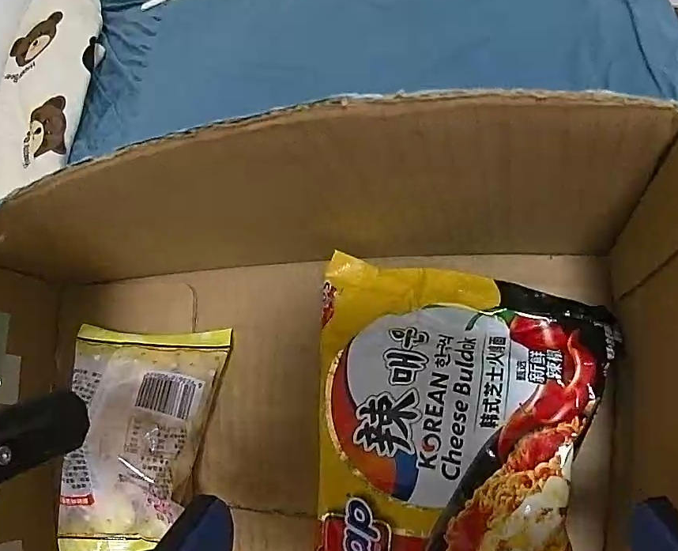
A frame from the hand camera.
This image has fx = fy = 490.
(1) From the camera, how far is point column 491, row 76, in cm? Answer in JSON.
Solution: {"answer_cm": 65.2}
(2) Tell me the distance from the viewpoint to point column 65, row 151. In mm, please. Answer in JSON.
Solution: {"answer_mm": 871}
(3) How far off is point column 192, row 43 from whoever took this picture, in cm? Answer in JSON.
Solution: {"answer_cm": 90.2}
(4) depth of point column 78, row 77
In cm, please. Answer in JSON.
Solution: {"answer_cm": 90.3}
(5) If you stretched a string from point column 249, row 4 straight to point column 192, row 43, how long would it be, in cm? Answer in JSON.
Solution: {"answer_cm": 13.6}
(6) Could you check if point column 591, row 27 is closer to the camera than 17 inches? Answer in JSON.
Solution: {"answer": false}
